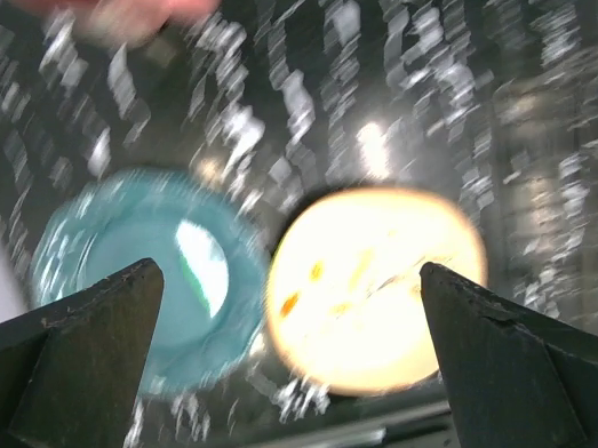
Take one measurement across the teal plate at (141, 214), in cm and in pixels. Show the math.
Actual span: about 20.0 cm
Edge pixels: (73, 201), (247, 350)
Span in the image = sqrt((247 - 73)^2 + (350 - 201)^2) = 229 px
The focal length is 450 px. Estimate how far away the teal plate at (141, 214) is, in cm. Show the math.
Distance from the camera = focal length * actual span / span in the image = 450 * 20.0 / 229 = 39.3 cm
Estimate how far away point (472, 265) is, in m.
0.411
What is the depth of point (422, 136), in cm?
40.6
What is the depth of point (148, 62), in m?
0.375
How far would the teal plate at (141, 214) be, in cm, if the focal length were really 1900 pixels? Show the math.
Distance from the camera = focal length * actual span / span in the image = 1900 * 20.0 / 229 = 165.9 cm
